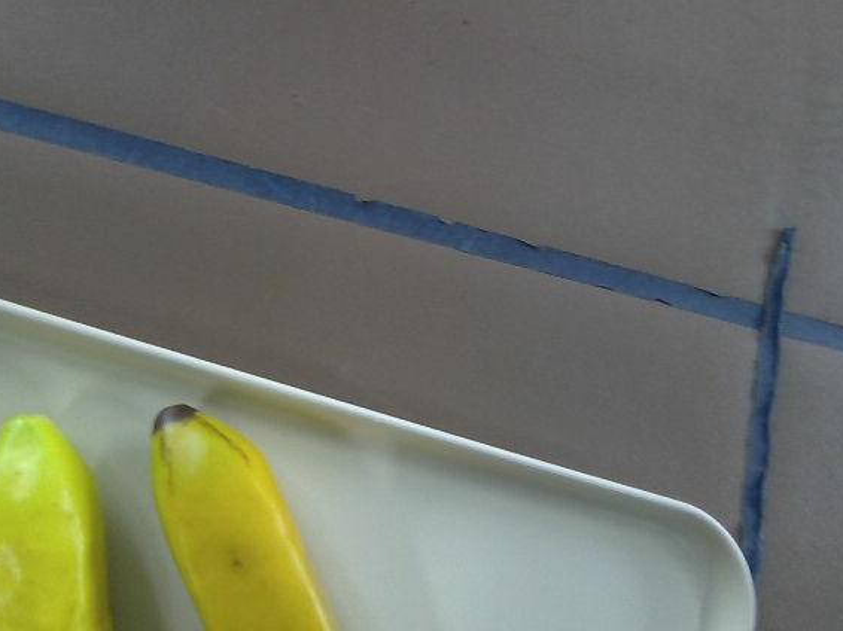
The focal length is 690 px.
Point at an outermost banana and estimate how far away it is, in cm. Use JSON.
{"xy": [239, 552], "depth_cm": 18.0}
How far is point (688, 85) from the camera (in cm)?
27.5
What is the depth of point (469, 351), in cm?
23.8
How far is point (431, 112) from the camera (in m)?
0.250
